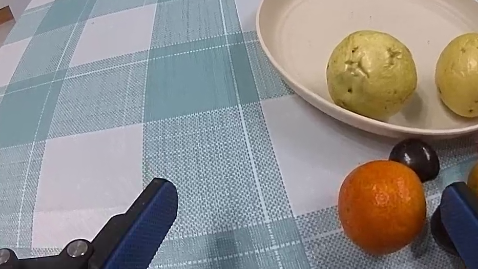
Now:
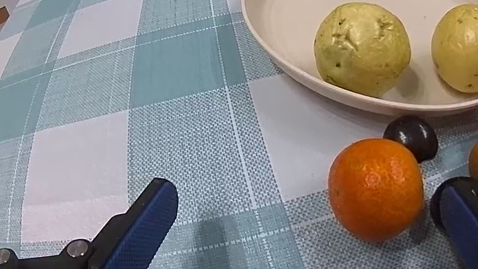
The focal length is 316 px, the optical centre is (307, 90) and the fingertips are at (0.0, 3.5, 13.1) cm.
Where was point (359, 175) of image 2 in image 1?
[369, 194]
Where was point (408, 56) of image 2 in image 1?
[414, 83]
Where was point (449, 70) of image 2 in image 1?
[451, 96]
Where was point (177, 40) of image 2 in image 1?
[190, 56]
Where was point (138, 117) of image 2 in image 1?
[152, 131]
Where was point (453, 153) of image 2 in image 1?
[453, 174]
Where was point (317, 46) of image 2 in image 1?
[330, 72]
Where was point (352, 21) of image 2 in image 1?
[364, 50]
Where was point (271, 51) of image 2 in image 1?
[282, 71]
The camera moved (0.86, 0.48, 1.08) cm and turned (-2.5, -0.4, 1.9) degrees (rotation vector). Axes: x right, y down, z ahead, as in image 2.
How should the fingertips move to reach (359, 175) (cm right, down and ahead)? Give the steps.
Same point in image 1: (369, 194)
Lens distortion: small
With the camera's turn undone = (369, 194) rotated by (2.5, 0.4, -1.9) degrees = (374, 177)
Parallax in x = 374 - 359 = 15 px
Pixels from centre = 374 - 307 = 67 px
Depth = (focal length · move right - pixels from centre · move ahead) / parallax = (316 · 0.86 - 67 · 1.08) / 15 = (271.76 - 72.36) / 15 = 199.4 / 15 = 13.3 cm
Right of the camera ≈ 2.3 cm
Down from the camera ≈ 3.7 cm
From the fingertips = (right, down, depth) - fingertips = (2.3, 3.7, 13.3) - (0.0, 3.5, 13.1) = (2.3, 0.2, 0.2) cm
Would the fingertips close on that exact spot? maybe
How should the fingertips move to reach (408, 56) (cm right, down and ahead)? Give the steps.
Same point in image 1: (414, 83)
Lens distortion: small
With the camera's turn undone = (414, 83) rotated by (2.5, 0.4, -1.9) degrees = (416, 66)
Parallax in y = 66 - 56 = 10 px
Pixels from centre = 66 - 90 = -24 px
Depth = (focal length · move down - pixels from centre · move ahead) / parallax = (316 · 0.48 - (-24) · 1.08) / 10 = (151.68 - (-25.92)) / 10 = 177.6 / 10 = 17.8 cm
Right of the camera ≈ 5.9 cm
Down from the camera ≈ -2.0 cm
From the fingertips = (right, down, depth) - fingertips = (5.9, -2.0, 17.8) - (0.0, 3.5, 13.1) = (5.9, -5.5, 4.7) cm
Would the fingertips close on that exact spot? no
